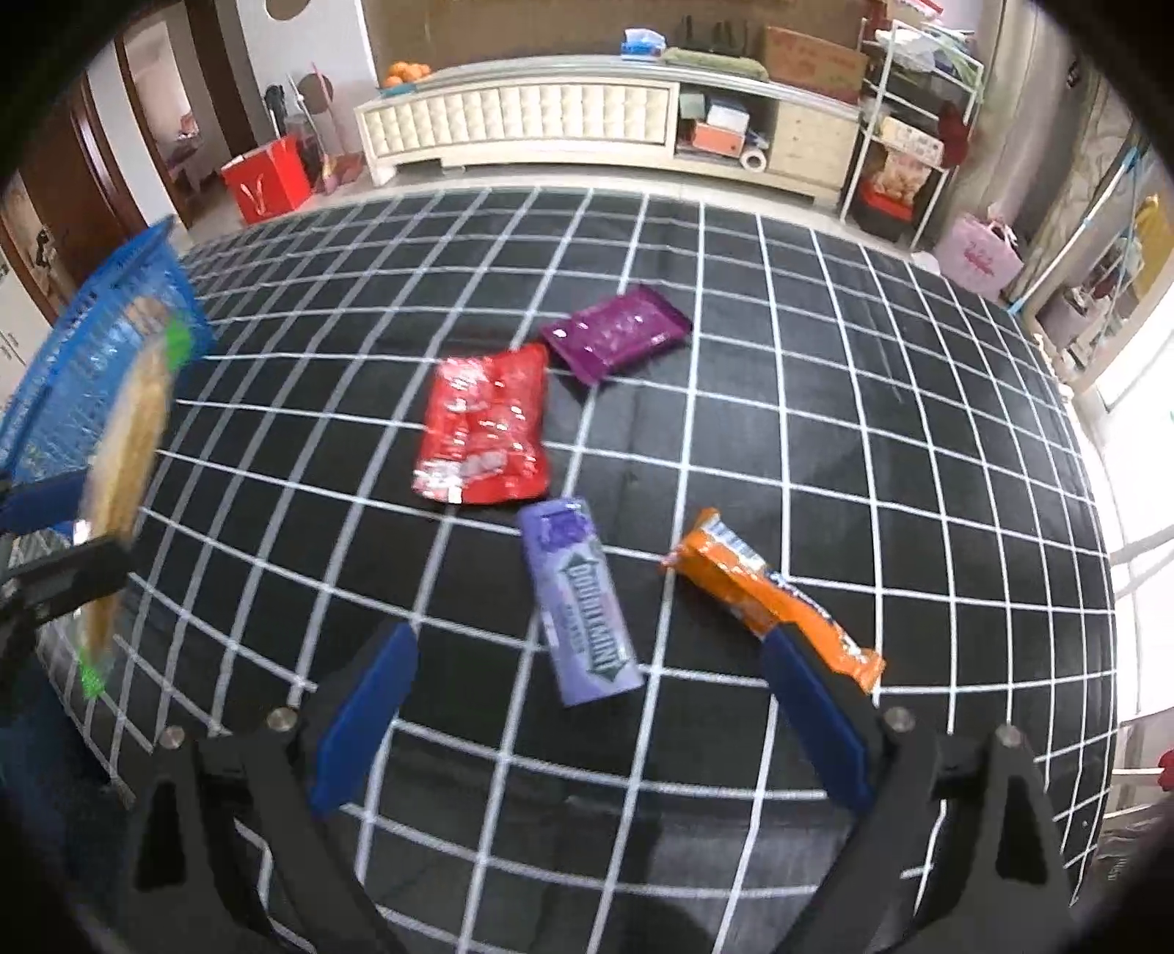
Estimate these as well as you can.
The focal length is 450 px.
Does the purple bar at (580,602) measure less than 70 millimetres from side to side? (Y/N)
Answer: Y.
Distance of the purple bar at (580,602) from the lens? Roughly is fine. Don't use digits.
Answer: One hundred sixty millimetres.
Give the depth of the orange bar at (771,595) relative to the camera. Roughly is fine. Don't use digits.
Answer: One hundred fifty-three millimetres.
